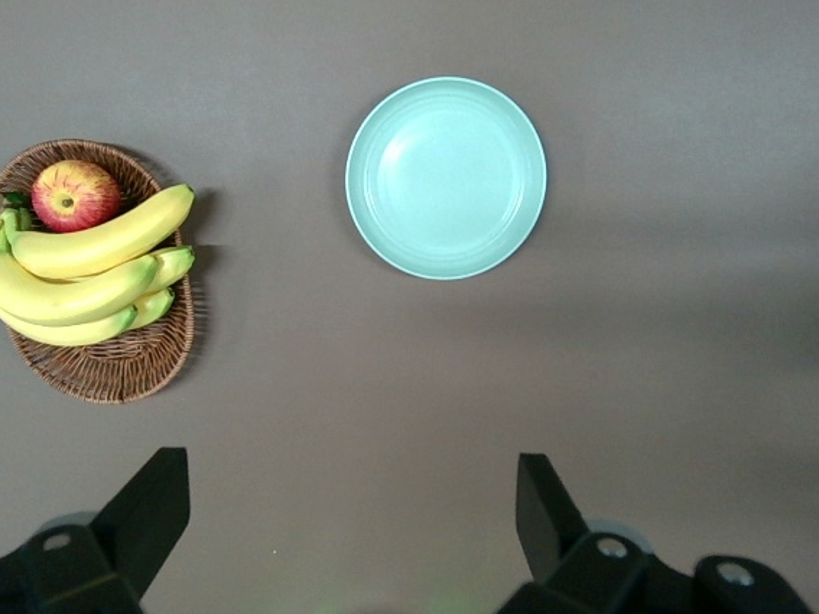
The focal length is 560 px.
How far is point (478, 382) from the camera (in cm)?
62.2
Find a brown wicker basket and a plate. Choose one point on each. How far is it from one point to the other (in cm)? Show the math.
Brown wicker basket: pixel (122, 369), depth ≈ 61.3 cm
Plate: pixel (447, 174), depth ≈ 56.9 cm
Gap in the image plane ≈ 40.9 cm
Depth gap = 61.3 - 56.9 = 4.4 cm
Total distance = √(gap in the image plane² + depth gap²) = √(40.9² + 4.4²) = 41.1 cm
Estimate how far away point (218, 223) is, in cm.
59.2
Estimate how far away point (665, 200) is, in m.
0.58
